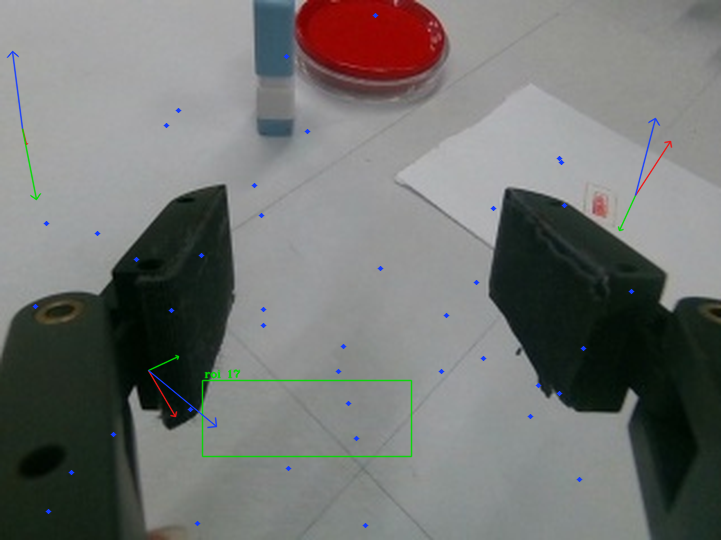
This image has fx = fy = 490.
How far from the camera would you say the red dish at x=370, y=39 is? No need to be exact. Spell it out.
nine inches

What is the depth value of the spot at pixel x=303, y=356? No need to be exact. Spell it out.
six inches

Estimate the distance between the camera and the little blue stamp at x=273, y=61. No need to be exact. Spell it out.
seven inches

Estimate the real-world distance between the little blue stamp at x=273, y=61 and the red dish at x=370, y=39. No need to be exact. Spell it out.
three inches

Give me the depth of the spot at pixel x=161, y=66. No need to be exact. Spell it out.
nine inches

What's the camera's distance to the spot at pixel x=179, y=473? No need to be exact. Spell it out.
five inches

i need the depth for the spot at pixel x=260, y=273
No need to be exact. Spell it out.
seven inches

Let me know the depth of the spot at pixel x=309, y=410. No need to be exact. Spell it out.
six inches

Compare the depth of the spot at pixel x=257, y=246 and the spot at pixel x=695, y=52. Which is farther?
the spot at pixel x=695, y=52

